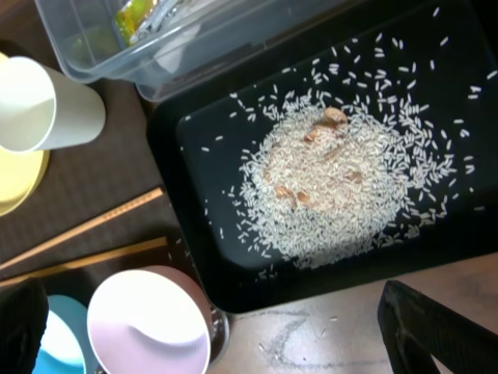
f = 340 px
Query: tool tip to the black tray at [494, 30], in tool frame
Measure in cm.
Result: right: 19.7 / up: 7.3 / forward: 18.5
